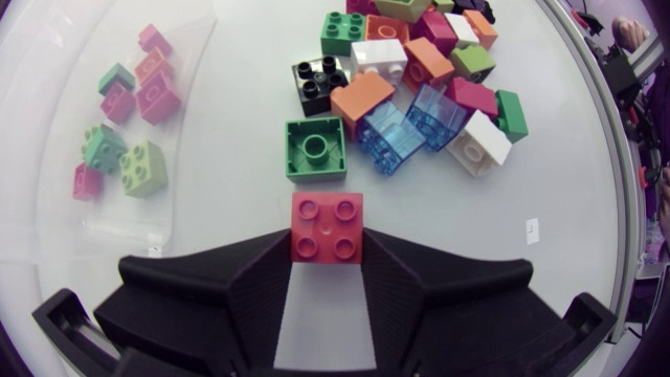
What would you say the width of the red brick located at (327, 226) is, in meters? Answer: 0.032 meters.
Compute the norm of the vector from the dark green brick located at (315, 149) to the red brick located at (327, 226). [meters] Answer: 0.047 meters.
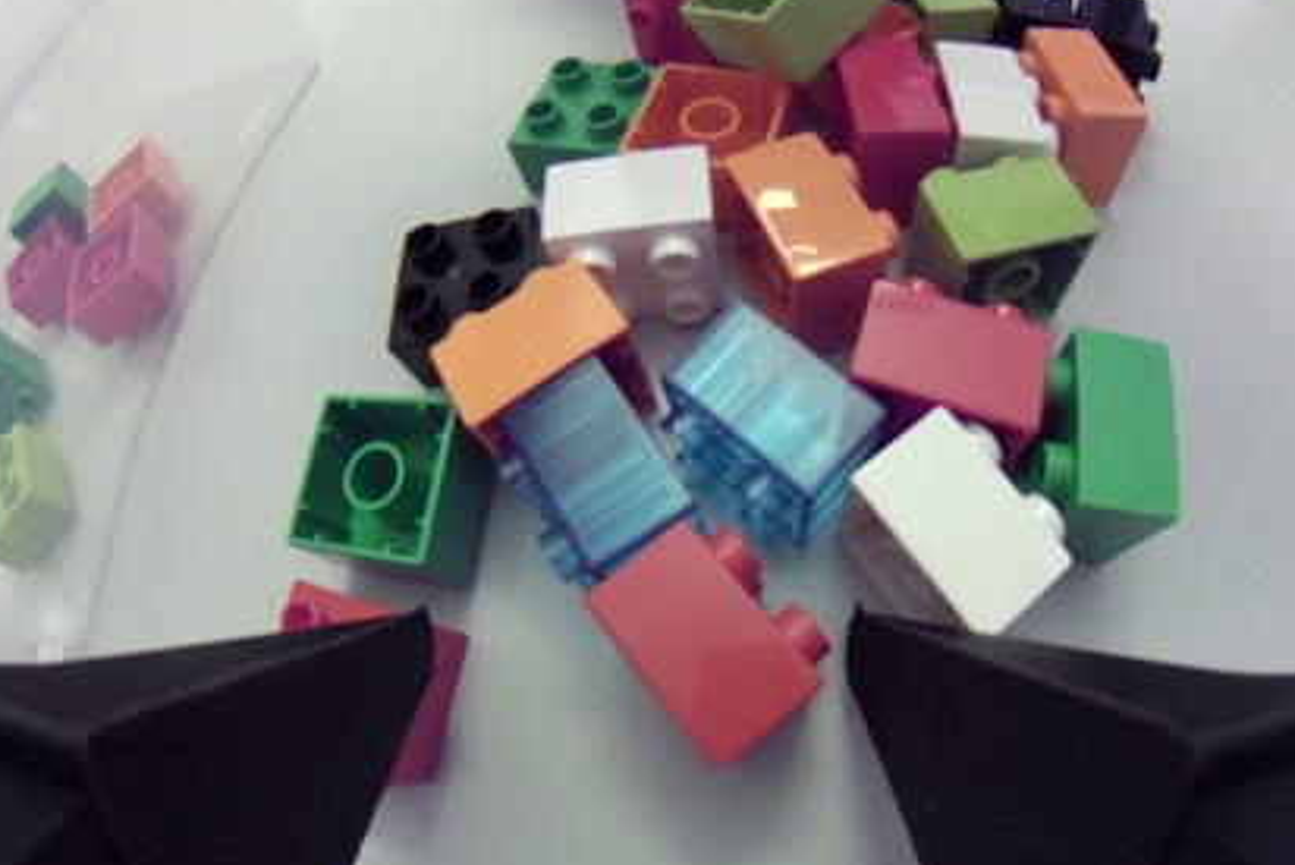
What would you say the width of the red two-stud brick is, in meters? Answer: 0.019 meters.
